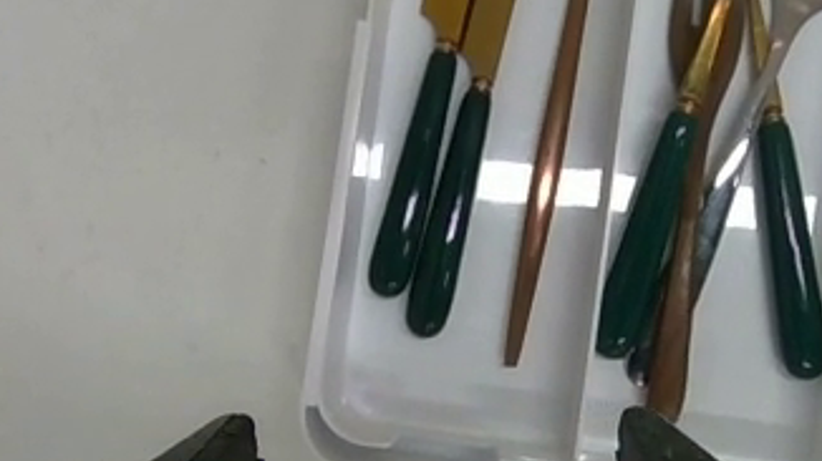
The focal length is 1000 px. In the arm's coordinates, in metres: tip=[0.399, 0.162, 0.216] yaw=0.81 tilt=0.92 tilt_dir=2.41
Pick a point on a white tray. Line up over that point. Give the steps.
White tray: at (417, 437)
Spot straight below the gripper: (476, 387)
Error right in the picture ≈ -0.020 m
Error up in the picture ≈ -0.016 m
Picture right, in the arm's axes = (cos(yaw), sin(yaw)) = (cos(0.81), sin(0.81)) = (0.689, 0.724)
Picture up, in the arm's axes = (-sin(yaw), cos(yaw)) = (-0.724, 0.689)
Move = error right × picture right + error up × picture up = -0.020 × (0.689, 0.724) + (-0.016) × (-0.724, 0.689) = (-0.002, -0.026) m
Target = tip + move = (0.399, 0.162) + (-0.002, -0.026) = (0.397, 0.136) m
Distance to move = √((-0.002)² + (-0.026)²) = 0.026 m
Lined up to begin with (within 0.02 m)? 0.026 ≥ 0.02, so no
